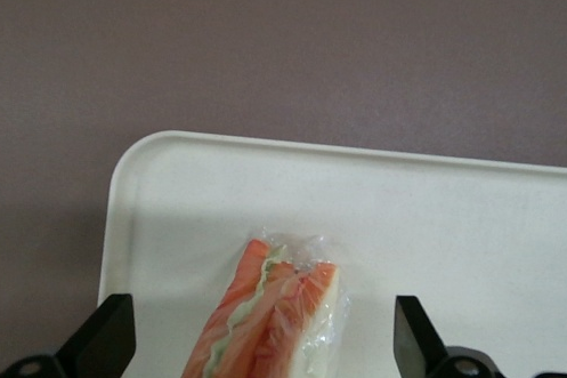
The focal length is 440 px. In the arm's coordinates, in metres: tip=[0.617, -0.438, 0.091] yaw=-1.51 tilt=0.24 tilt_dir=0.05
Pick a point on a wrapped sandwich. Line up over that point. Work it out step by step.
Wrapped sandwich: pixel (269, 343)
Where the gripper would land: (275, 275)
Error right in the image ≈ 0.000 m
Error up in the image ≈ -0.021 m
Image right, in the arm's axes = (cos(yaw), sin(yaw)) = (cos(-1.51), sin(-1.51)) = (0.061, -0.998)
Image up, in the arm's axes = (-sin(yaw), cos(yaw)) = (0.998, 0.061)
Move = error right · image right + error up · image up = 0.000 · (0.061, -0.998) + (-0.021) · (0.998, 0.061) = (-0.021, -0.001) m
New position = tip + move = (0.617, -0.438) + (-0.021, -0.001) = (0.596, -0.439) m
Length of the move = √((-0.021)² + (-0.001)²) = 0.021 m
Lined up before the move (within 0.02 m)? 0.021 ≥ 0.02, so no
